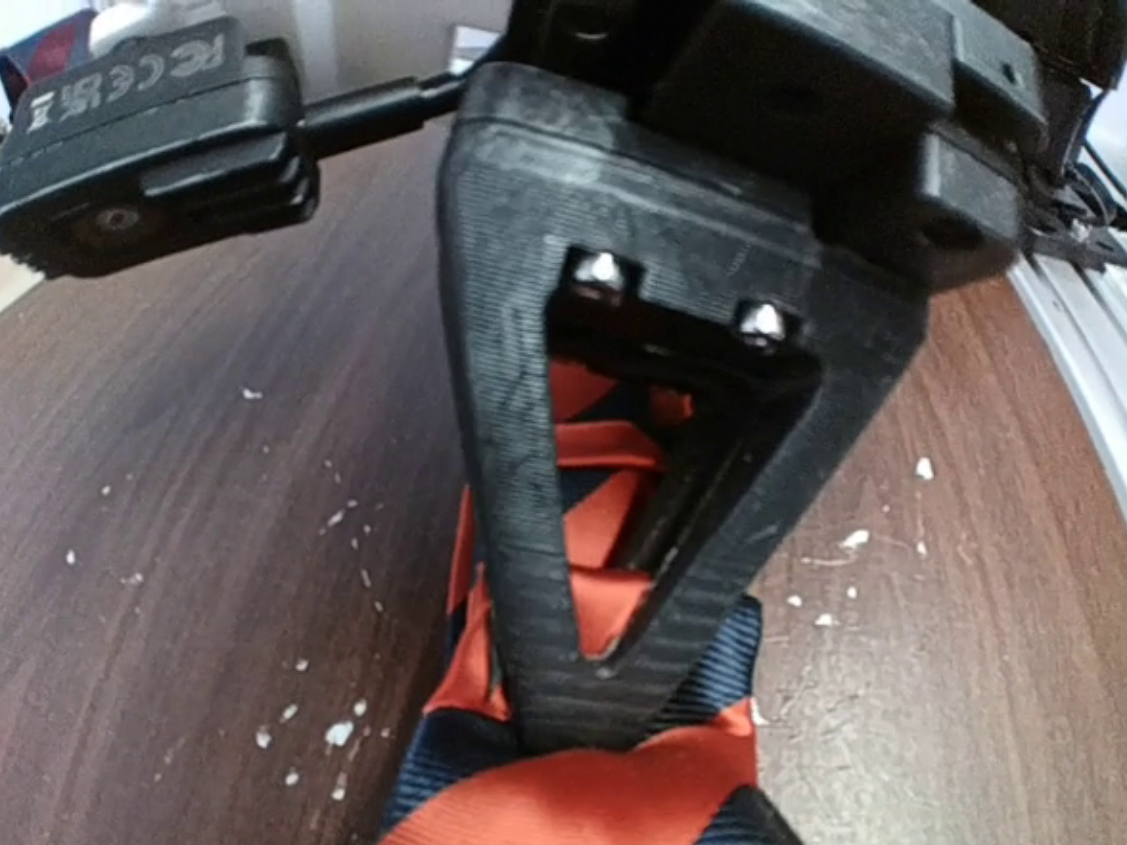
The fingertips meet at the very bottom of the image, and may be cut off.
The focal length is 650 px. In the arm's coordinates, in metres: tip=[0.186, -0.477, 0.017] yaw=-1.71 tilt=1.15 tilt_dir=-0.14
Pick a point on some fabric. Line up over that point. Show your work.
Fabric: at (652, 832)
Where the gripper would land: (588, 814)
Offset right in the image ≈ 0.006 m
Offset up in the image ≈ -0.009 m
Image right, in the arm's axes = (cos(yaw), sin(yaw)) = (cos(-1.71), sin(-1.71)) = (-0.139, -0.990)
Image up, in the arm's axes = (-sin(yaw), cos(yaw)) = (0.990, -0.139)
Move = offset right · image right + offset up · image up = 0.006 · (-0.139, -0.990) + (-0.009) · (0.990, -0.139) = (-0.010, -0.005) m
Target = tip + move = (0.186, -0.477) + (-0.010, -0.005) = (0.176, -0.482) m
Length of the move = √((-0.010)² + (-0.005)²) = 0.011 m
Lined up before moving (within 0.02 m)? 0.011 < 0.02, so yes
